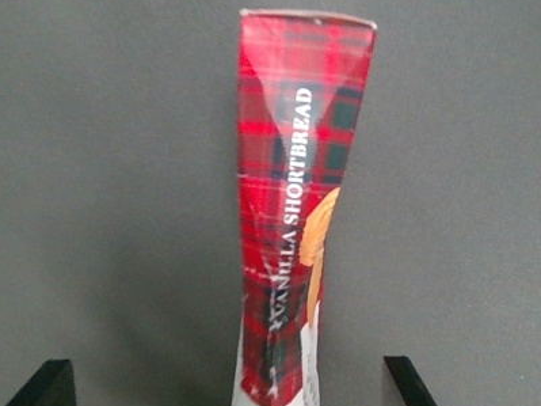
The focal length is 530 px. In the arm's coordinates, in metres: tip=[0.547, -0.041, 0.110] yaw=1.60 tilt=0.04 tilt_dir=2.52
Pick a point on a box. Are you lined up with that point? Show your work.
Box: pixel (293, 230)
Spot straight below the gripper: (233, 269)
Offset right in the image ~ 0.022 m
Offset up in the image ~ 0.041 m
Image right, in the arm's axes = (cos(yaw), sin(yaw)) = (cos(1.60), sin(1.60)) = (-0.029, 1.000)
Image up, in the arm's axes = (-sin(yaw), cos(yaw)) = (-1.000, -0.029)
Move = offset right * image right + offset up * image up = 0.022 * (-0.029, 1.000) + 0.041 * (-1.000, -0.029) = (-0.042, 0.021) m
Goal = tip + move = (0.547, -0.041) + (-0.042, 0.021) = (0.505, -0.020) m
Length of the move = sqrt((-0.042)**2 + 0.021**2) = 0.047 m
Lined up (within 0.02 m)? 0.047 >= 0.02, so no
